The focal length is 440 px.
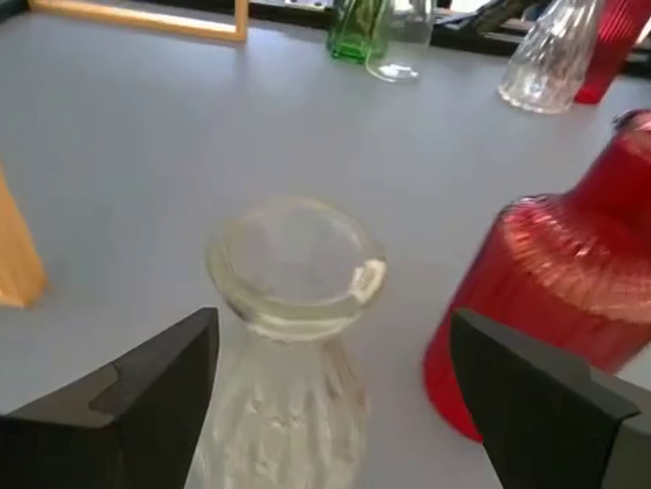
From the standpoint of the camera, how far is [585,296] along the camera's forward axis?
127 millimetres

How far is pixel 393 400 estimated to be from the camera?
19.1 centimetres

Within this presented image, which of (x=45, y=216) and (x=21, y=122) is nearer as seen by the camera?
(x=45, y=216)

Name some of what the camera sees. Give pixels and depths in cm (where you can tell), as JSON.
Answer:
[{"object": "clear glass vase", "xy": [294, 291]}, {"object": "red vase", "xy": [586, 299], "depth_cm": 12.7}]

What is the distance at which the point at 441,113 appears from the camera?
0.402 meters

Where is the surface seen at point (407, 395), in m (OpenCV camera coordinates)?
(0.035, 0.066, 0.193)

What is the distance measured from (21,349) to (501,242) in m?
0.197

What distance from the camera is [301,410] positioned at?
17.1cm

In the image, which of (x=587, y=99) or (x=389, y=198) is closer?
(x=389, y=198)

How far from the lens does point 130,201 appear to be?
0.259 meters

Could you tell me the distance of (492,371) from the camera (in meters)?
0.089

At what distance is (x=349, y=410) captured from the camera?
17.8 centimetres

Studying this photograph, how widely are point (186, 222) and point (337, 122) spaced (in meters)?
0.167

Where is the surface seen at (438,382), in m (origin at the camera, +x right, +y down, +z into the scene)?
(0.046, 0.057, 0.185)

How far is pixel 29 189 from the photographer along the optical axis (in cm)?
25.5

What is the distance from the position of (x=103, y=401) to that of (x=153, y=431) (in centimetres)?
1.2

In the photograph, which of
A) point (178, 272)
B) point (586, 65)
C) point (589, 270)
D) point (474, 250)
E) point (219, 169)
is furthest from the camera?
point (586, 65)

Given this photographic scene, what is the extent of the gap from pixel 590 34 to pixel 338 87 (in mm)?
221
